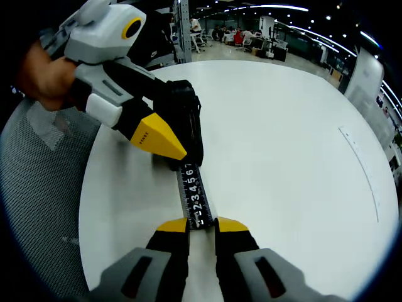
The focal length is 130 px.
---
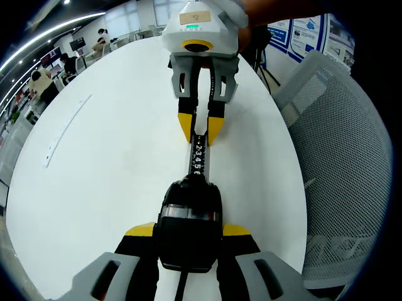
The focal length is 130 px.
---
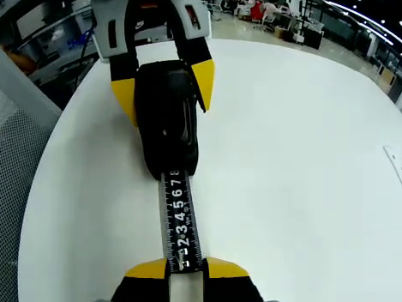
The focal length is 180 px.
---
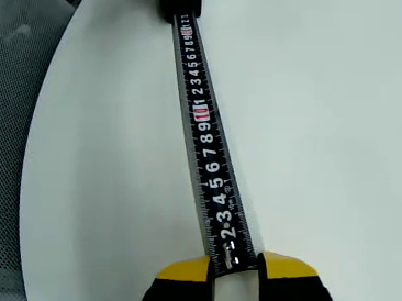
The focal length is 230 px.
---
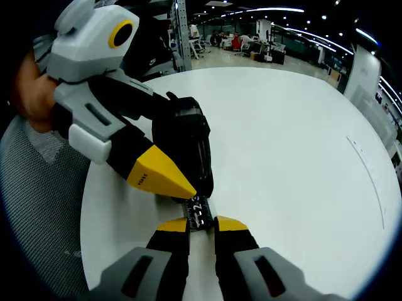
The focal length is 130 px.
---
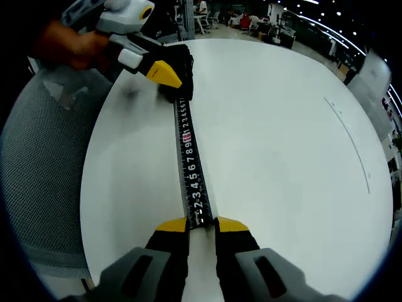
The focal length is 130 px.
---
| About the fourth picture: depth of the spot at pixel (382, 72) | 16 cm. |
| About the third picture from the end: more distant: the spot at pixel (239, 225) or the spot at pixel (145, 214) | The spot at pixel (145, 214). |
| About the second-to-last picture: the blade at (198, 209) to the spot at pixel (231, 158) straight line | 8 cm. |
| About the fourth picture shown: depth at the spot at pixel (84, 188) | 16 cm. |
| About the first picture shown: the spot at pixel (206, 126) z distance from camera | 20 cm. |
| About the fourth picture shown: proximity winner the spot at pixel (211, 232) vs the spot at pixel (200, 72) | The spot at pixel (211, 232). |
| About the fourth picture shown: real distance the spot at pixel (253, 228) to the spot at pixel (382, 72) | 19 cm. |
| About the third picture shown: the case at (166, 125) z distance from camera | 13 cm. |
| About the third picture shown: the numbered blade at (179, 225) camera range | 12 cm. |
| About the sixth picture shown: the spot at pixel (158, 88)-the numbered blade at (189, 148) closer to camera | The numbered blade at (189, 148). |
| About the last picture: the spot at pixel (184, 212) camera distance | 13 cm. |
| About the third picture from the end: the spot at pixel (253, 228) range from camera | 13 cm. |
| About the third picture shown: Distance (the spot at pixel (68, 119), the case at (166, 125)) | 21 cm. |
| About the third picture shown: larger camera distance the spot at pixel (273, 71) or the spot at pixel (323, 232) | The spot at pixel (273, 71). |
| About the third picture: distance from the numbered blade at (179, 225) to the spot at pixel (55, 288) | 13 cm. |
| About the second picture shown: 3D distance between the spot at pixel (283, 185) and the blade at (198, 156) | 14 cm. |
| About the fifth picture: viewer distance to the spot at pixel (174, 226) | 9 cm. |
